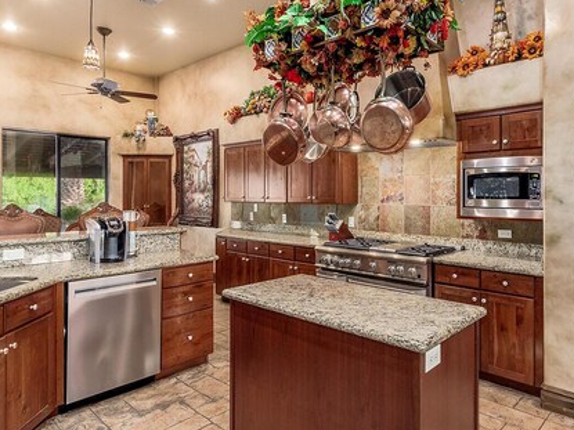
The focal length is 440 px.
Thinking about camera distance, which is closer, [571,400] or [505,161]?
[571,400]

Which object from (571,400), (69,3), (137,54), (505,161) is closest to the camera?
(571,400)

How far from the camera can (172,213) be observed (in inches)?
324

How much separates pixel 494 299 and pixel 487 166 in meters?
1.09

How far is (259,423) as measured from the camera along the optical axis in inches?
94.7

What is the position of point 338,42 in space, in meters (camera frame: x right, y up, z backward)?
(0.22, 0.74, -1.82)

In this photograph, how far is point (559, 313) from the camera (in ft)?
9.60

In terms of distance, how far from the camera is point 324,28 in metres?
1.74

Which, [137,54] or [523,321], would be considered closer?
[523,321]

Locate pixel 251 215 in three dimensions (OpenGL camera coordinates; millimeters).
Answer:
(-512, 12, -6628)

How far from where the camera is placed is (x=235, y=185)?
634cm

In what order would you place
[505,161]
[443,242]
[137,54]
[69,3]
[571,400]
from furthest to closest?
1. [137,54]
2. [69,3]
3. [443,242]
4. [505,161]
5. [571,400]

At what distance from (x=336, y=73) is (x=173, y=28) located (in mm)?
4668

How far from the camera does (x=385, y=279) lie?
401 cm

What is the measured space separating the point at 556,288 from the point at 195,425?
2.60 m

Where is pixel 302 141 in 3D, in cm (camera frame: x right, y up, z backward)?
(9, 43, -253)

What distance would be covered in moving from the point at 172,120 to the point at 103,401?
5688 millimetres

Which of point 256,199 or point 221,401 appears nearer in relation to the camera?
point 221,401

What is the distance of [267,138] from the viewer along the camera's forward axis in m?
2.60

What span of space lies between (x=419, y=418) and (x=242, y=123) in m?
5.19

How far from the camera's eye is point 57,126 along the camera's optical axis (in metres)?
7.37

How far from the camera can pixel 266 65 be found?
83.0 inches

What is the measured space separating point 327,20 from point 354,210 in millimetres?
3555
